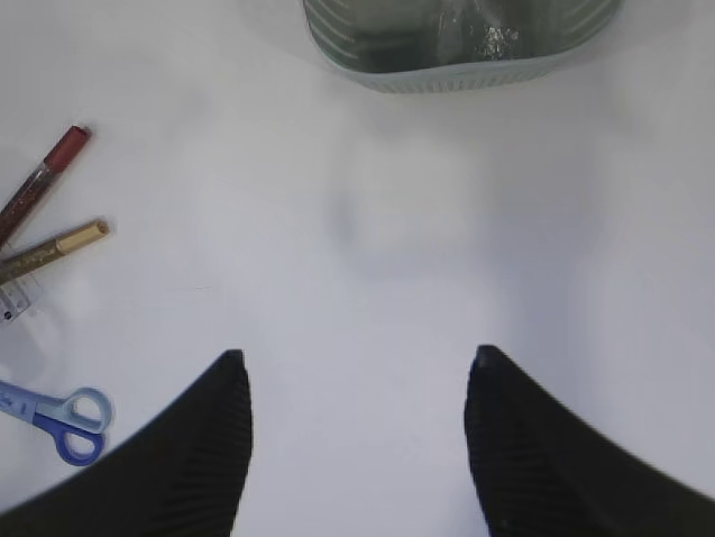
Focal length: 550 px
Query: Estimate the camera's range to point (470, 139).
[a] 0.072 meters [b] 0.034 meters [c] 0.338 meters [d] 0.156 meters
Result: c
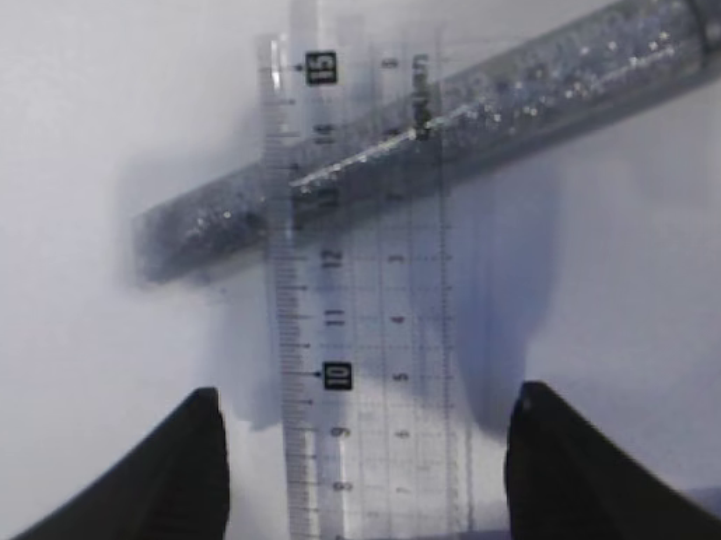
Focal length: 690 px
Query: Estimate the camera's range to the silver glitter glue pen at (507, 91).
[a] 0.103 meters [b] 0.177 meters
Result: a
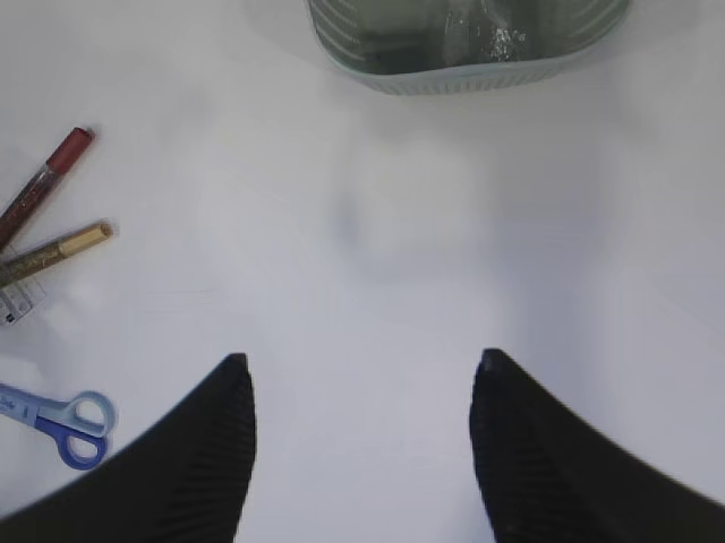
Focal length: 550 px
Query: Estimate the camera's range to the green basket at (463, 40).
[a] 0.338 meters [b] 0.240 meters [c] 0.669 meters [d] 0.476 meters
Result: a
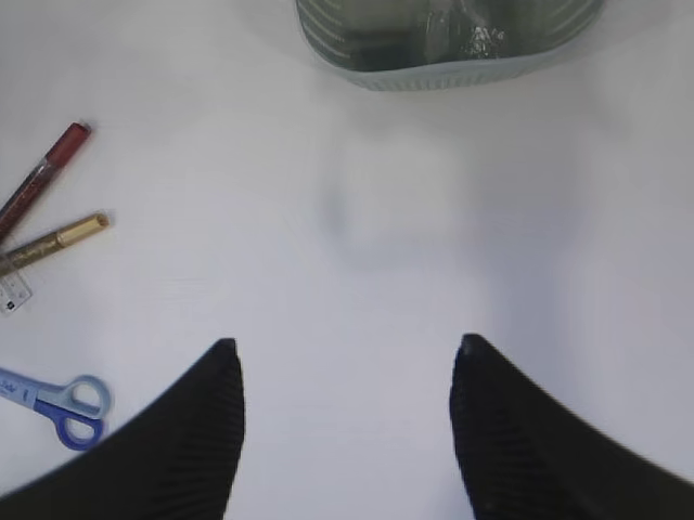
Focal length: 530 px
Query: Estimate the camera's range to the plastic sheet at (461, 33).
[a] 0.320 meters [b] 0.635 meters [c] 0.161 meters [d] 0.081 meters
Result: a
